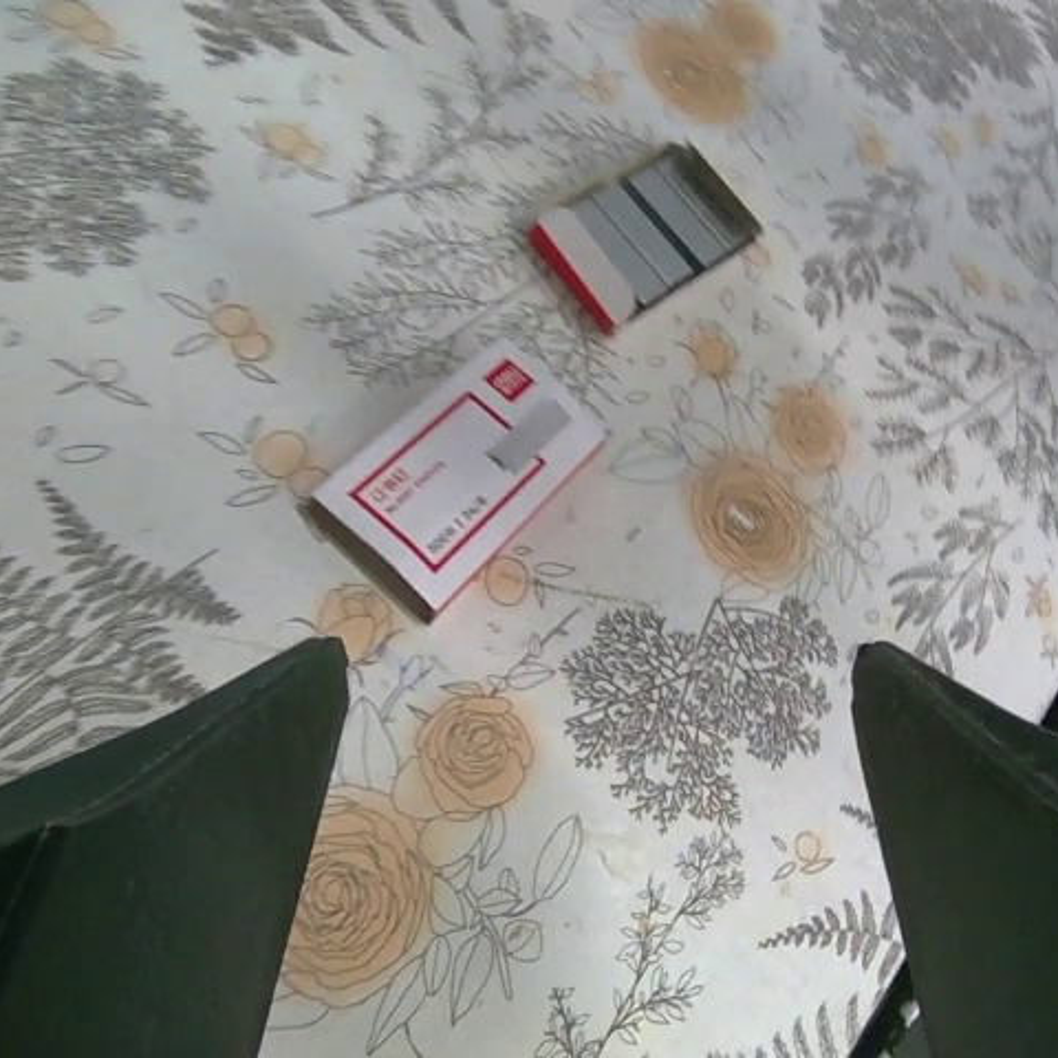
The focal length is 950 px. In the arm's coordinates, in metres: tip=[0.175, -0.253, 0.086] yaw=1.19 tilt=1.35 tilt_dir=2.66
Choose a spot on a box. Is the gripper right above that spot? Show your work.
Box: at (452, 474)
Going straight down, the gripper lands at: (467, 760)
Offset right in the image ≈ -0.012 m
Offset up in the image ≈ 0.063 m
Image right, in the arm's axes = (cos(yaw), sin(yaw)) = (cos(1.19), sin(1.19)) = (0.372, 0.928)
Image up, in the arm's axes = (-sin(yaw), cos(yaw)) = (-0.928, 0.372)
Move = offset right * image right + offset up * image up = -0.012 * (0.372, 0.928) + 0.063 * (-0.928, 0.372) = (-0.063, 0.012) m
Goal = tip + move = (0.175, -0.253) + (-0.063, 0.012) = (0.112, -0.241) m
Distance to move = sqrt((-0.063)^2 + 0.012^2) = 0.064 m
Lined up (within 0.02 m)? 0.064 >= 0.02, so no
